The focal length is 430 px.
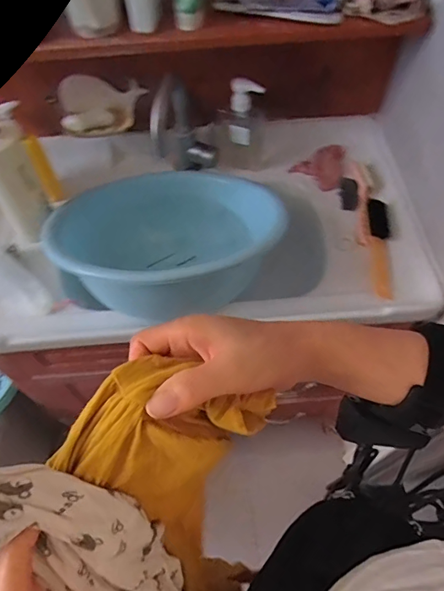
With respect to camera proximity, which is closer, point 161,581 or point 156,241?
point 161,581

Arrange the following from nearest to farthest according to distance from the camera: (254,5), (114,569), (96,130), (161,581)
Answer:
(114,569), (161,581), (254,5), (96,130)

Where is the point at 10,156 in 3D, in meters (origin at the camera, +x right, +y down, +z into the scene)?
(-0.322, -0.212, 0.647)

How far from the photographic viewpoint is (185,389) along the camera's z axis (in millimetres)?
251

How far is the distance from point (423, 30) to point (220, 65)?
0.352m

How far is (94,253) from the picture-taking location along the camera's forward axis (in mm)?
781

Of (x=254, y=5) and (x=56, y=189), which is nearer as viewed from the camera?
(x=254, y=5)

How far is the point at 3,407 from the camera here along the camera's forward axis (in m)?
1.034

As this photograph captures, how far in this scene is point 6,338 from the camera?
2.249 feet

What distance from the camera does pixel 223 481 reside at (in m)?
1.298

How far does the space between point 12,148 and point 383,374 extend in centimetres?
61.8

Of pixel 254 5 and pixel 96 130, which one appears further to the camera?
pixel 96 130

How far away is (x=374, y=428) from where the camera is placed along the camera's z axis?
13.09 inches

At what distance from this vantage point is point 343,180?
858mm

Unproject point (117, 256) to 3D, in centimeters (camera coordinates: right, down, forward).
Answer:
(-19.7, -7.4, 80.3)

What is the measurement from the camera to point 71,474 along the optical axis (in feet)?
0.886

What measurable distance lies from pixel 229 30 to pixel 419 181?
16.47 inches

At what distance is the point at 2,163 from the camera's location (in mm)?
648

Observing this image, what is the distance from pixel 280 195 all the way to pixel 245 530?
986 mm

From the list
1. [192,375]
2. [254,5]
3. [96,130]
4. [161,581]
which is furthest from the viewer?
[96,130]

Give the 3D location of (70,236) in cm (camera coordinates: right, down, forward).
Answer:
(-27.1, -10.6, 75.9)

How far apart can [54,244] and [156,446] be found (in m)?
0.567

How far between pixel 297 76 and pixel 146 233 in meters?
0.403
